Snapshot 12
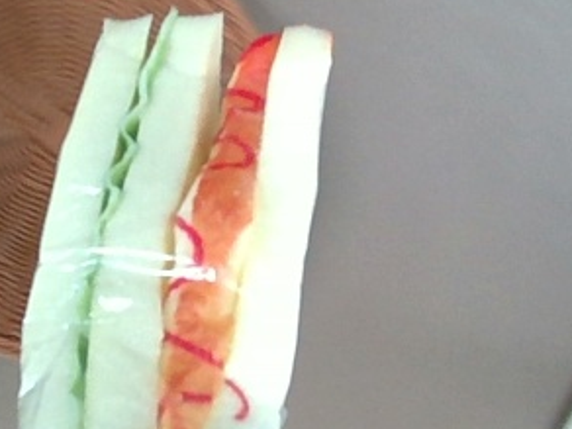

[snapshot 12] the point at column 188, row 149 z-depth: 12.7 cm.
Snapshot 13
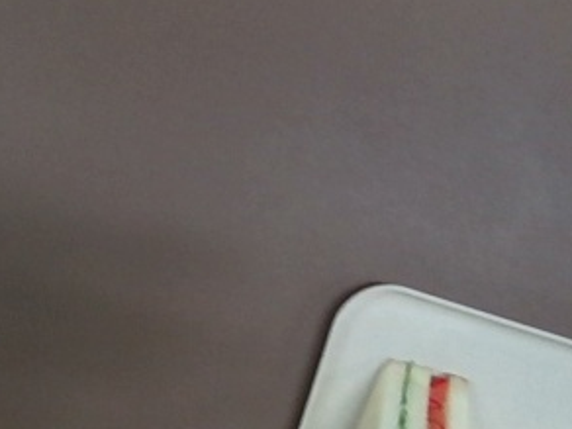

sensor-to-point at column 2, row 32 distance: 43.2 cm.
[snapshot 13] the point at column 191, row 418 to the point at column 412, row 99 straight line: 22.7 cm.
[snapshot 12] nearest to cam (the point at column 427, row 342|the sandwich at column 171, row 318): The sandwich at column 171, row 318.
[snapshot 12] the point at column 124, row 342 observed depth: 11.2 cm.
